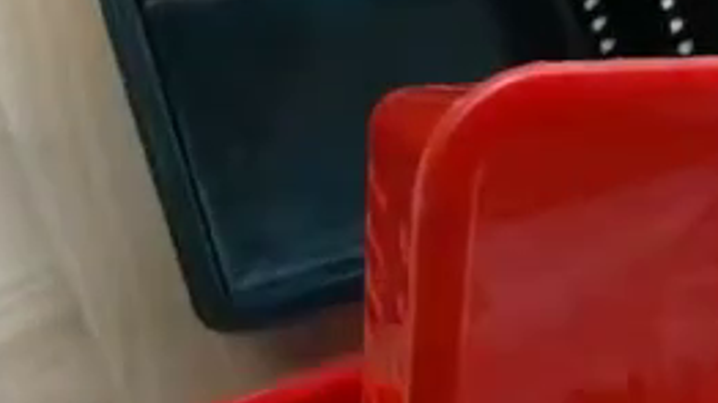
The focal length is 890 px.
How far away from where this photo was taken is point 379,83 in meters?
0.31

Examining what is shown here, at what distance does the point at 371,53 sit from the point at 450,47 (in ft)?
0.10

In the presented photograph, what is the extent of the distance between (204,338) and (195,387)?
0.01 meters

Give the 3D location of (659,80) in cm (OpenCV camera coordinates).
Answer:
(2.5, -1.0, 7.7)

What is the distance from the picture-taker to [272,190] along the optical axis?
0.29 meters

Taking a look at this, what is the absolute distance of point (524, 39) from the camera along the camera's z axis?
12.77 inches

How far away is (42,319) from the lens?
261 mm

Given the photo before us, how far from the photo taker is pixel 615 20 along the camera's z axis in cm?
30.7

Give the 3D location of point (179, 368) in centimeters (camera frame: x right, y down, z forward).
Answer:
(-5.4, 5.0, 26.0)

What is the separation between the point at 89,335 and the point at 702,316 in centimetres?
17.8

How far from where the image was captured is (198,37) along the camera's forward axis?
0.29 metres

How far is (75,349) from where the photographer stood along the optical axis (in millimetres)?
261

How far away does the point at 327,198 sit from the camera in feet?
0.95

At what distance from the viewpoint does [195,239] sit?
0.20 metres

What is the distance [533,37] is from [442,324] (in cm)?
26.4

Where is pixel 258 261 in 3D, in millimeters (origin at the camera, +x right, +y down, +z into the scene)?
(-31, 19, 278)
